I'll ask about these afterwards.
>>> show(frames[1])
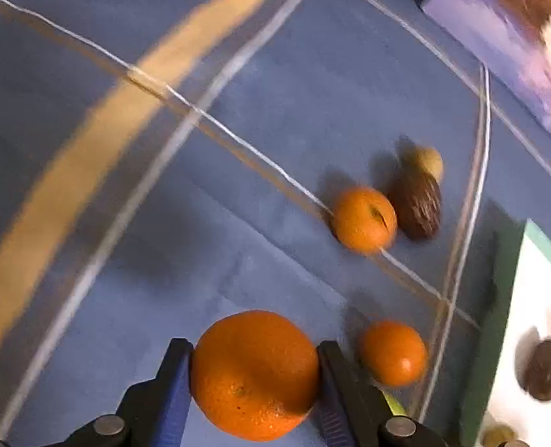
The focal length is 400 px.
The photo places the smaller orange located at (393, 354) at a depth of 181 millimeters.
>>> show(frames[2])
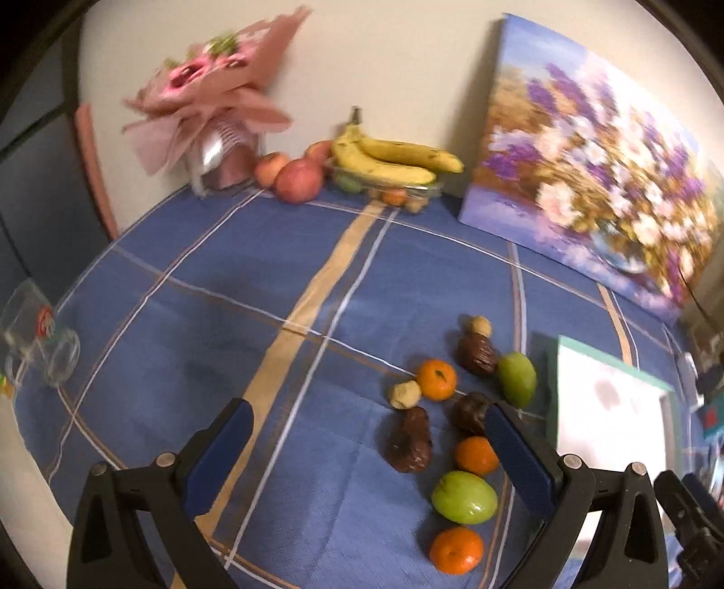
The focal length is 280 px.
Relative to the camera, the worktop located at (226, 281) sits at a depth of 287 millimeters.
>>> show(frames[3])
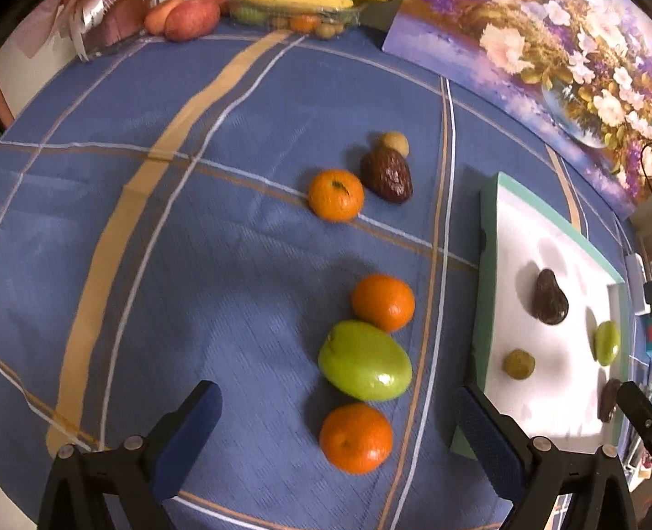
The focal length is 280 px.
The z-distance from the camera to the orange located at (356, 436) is 115 millimeters.
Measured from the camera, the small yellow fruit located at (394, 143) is 201 millimeters away.
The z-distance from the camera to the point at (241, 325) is 153 millimeters.
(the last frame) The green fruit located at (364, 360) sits 126 millimeters from the camera.
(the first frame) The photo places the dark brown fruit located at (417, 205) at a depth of 227 millimeters.
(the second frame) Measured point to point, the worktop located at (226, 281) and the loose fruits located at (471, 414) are 284 millimeters apart.
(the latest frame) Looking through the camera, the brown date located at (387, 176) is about 183 millimeters away.
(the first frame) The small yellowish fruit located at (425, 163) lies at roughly 250 millimeters from the camera.
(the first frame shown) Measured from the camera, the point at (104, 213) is 175 millimeters away.
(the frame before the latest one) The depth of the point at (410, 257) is 338 millimeters.
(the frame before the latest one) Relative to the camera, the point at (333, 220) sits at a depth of 375 millimeters.
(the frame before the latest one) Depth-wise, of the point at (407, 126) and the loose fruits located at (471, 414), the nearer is the loose fruits located at (471, 414).
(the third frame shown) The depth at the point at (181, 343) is 142 millimeters.
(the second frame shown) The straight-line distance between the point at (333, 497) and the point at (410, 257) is 276 millimeters.
